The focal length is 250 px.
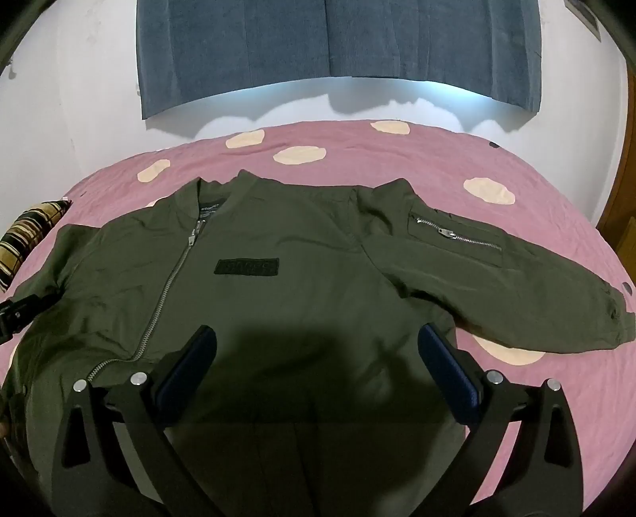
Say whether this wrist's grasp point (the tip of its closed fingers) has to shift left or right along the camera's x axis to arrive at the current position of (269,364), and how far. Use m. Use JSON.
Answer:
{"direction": "left", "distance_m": 0.035}

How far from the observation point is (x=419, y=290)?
0.203m

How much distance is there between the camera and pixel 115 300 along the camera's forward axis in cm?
22.0

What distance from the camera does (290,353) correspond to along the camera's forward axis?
7.08 inches

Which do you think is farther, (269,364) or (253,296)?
(253,296)

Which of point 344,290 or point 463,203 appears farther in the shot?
point 463,203

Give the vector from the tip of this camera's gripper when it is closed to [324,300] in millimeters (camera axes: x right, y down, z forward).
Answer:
(8, 0, 84)

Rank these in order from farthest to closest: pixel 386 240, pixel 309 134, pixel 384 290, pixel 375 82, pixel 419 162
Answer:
pixel 375 82, pixel 309 134, pixel 419 162, pixel 386 240, pixel 384 290

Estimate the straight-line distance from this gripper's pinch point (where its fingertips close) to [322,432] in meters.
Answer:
0.078

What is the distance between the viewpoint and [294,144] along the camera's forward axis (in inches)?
20.11

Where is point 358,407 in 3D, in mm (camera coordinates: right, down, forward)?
(30, 102, 144)

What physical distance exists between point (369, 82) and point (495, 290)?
791 mm

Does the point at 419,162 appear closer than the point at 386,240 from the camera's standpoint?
No

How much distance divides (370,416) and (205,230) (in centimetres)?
28.4

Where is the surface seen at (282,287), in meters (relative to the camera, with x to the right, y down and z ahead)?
(-0.030, 0.027, 0.228)

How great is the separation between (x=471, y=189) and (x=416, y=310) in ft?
0.977

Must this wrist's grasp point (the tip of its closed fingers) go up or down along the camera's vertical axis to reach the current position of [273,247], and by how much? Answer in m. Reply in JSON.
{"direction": "up", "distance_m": 0.049}

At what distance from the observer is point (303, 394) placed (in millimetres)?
154

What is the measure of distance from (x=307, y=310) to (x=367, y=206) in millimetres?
155

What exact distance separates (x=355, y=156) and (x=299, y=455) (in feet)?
1.549

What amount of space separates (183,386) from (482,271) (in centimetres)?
26.1

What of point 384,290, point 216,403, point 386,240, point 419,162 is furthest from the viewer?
point 419,162

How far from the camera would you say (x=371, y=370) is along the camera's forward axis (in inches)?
6.47

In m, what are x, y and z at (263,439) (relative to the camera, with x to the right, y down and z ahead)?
(-0.034, 0.120, 0.129)

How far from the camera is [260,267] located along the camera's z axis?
249mm

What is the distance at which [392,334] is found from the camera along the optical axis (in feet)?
0.598

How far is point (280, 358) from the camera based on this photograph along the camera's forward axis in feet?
0.581
